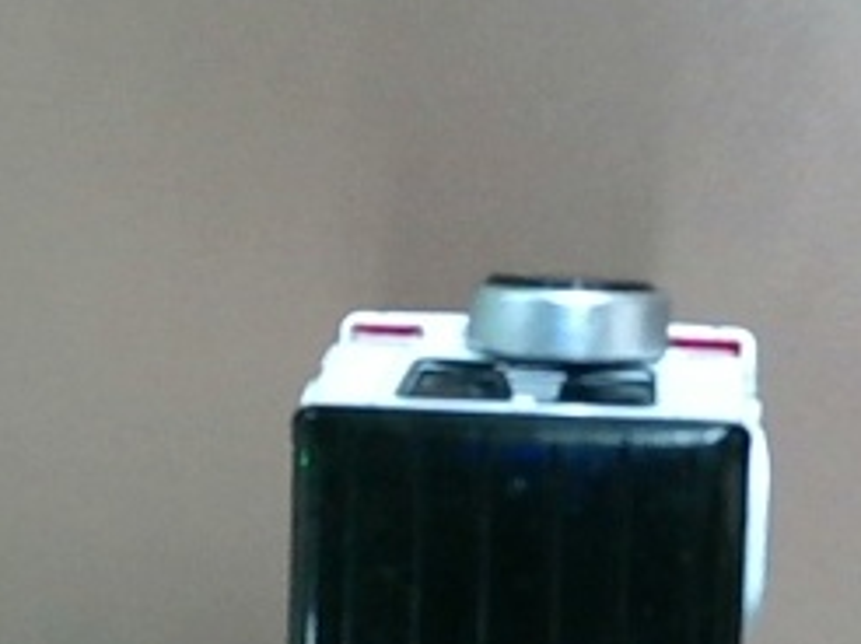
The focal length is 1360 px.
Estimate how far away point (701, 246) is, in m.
0.247
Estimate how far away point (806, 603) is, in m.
0.247
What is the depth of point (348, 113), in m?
0.249
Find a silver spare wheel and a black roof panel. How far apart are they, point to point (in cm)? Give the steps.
Silver spare wheel: at (572, 316), depth ≈ 13.0 cm
Black roof panel: at (519, 638), depth ≈ 12.0 cm
Gap in the image plane ≈ 2.9 cm
Depth gap = 13.0 - 12.0 = 1.0 cm
Total distance = sqrt(gap in the image plane^2 + depth gap^2) = sqrt(2.9^2 + 1.0^2) = 3.1 cm
